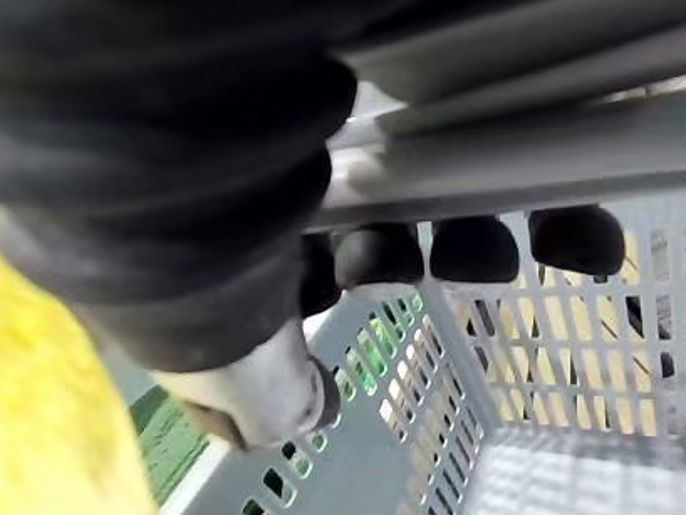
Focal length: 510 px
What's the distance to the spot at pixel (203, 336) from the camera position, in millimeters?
approx. 71 millimeters
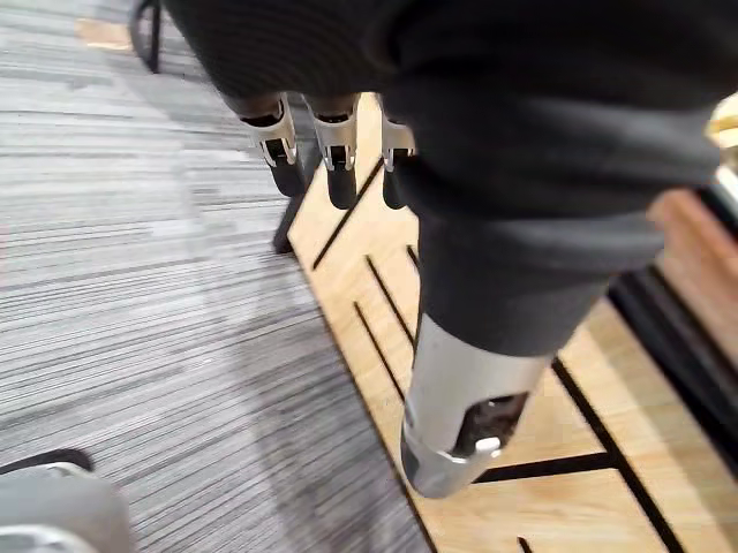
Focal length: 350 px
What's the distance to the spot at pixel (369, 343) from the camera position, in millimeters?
approx. 621 millimeters
